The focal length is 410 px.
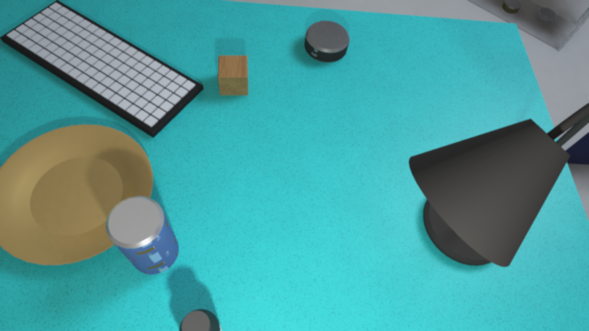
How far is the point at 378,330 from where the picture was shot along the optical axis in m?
0.561

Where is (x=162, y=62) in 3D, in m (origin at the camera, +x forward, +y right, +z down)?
(0.744, -0.240, -0.187)

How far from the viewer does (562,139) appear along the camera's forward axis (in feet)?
1.372

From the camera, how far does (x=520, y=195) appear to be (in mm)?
305

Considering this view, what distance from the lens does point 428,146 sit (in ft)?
2.365

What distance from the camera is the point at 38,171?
0.626 m

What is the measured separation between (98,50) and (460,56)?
699 mm

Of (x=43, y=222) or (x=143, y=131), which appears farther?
(x=143, y=131)

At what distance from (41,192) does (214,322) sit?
0.349m

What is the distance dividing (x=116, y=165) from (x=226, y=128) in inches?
7.22

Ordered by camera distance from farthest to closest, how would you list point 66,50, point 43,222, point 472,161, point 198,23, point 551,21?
point 551,21, point 198,23, point 66,50, point 43,222, point 472,161

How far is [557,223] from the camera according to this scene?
0.667 metres

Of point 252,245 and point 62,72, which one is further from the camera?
point 62,72

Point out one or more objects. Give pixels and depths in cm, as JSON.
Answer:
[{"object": "keyboard", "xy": [104, 67], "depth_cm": 72.3}, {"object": "can", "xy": [327, 41], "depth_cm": 77.7}, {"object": "cube", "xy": [233, 75], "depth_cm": 69.7}]

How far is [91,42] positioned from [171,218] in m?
0.381

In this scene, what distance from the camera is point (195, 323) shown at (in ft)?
1.459

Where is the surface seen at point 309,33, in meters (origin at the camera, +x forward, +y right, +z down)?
(0.784, 0.029, -0.252)

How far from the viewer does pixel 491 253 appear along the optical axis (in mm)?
311
